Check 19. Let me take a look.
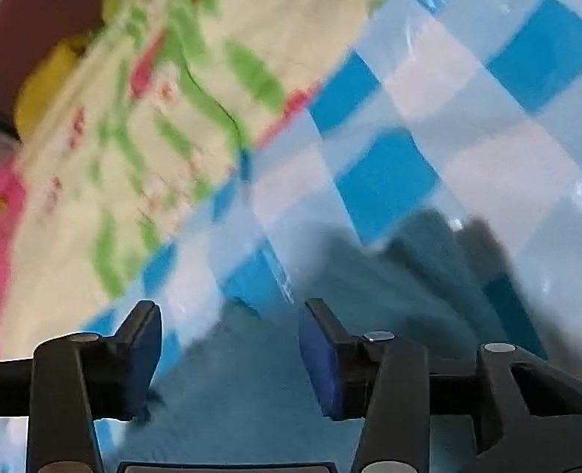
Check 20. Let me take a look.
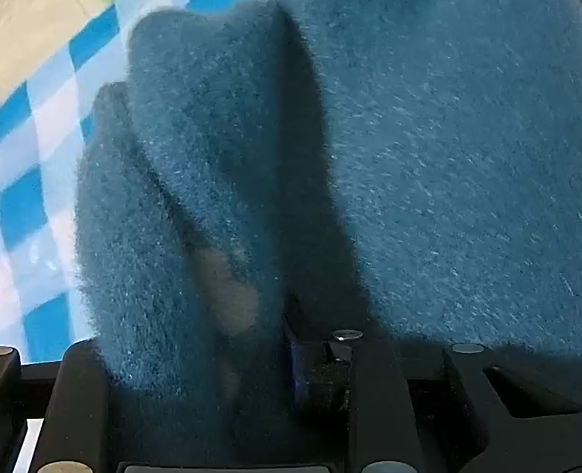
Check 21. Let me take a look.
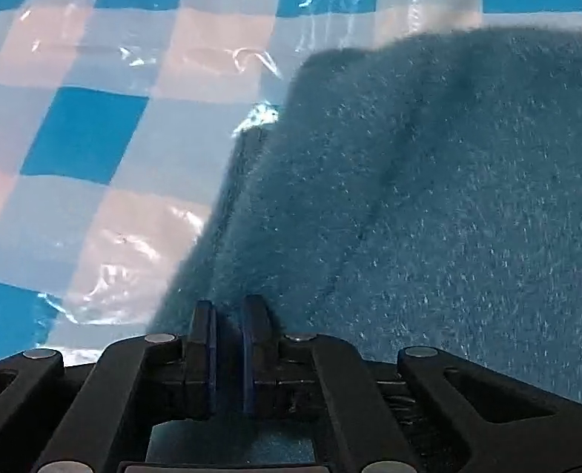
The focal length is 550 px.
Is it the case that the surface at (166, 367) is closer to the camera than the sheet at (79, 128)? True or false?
True.
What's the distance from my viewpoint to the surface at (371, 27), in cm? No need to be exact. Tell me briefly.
The depth is 24 centimeters.
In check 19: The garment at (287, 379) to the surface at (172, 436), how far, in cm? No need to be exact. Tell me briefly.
Just about 10 centimeters.
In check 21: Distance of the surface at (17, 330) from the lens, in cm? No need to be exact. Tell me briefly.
20 centimeters, roughly.
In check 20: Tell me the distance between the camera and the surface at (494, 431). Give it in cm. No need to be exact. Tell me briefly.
Around 7 centimeters.
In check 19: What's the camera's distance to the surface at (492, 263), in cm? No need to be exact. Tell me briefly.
It's roughly 21 centimeters from the lens.
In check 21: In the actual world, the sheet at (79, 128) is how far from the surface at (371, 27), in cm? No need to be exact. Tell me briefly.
About 15 centimeters.
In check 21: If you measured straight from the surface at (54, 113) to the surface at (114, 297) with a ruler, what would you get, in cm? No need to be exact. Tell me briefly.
roughly 11 centimeters
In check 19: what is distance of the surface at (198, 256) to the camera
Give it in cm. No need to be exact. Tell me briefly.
I'd say 38 centimeters.
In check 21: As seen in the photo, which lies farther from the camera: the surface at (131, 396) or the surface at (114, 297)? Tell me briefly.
The surface at (114, 297) is the farther one.
